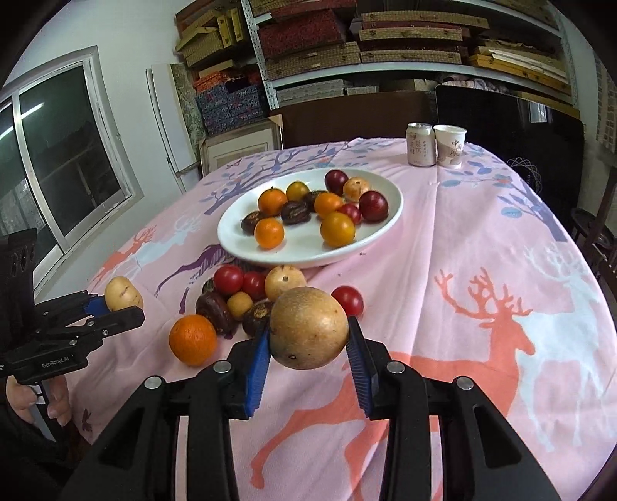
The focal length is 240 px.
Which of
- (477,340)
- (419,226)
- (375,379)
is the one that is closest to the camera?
(375,379)

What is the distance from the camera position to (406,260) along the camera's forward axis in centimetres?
23.9

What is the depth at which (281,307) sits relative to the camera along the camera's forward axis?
113 mm

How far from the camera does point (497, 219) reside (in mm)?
241

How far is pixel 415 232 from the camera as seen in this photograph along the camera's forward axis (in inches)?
10.71

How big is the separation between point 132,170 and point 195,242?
1.232 m

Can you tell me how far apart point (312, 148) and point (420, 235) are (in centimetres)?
51.0

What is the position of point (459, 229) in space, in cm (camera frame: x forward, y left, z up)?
(25.0, -18.5, 4.1)

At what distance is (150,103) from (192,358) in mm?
1681

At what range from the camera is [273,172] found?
0.565 metres

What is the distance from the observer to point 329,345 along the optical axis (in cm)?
10.5

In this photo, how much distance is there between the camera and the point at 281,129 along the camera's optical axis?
1.210 m

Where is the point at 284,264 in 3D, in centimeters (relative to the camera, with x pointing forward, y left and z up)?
(22.8, 2.4, -0.2)

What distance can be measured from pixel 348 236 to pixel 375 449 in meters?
0.203

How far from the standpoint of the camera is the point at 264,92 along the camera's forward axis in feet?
3.917

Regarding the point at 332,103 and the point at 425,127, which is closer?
the point at 425,127

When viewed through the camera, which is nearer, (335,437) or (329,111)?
(335,437)

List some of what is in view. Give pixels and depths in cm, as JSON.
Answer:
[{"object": "brownish-yellow round fruit", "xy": [309, 324], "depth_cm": 10.4}, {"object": "white plate", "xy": [308, 241], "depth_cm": 29.2}]
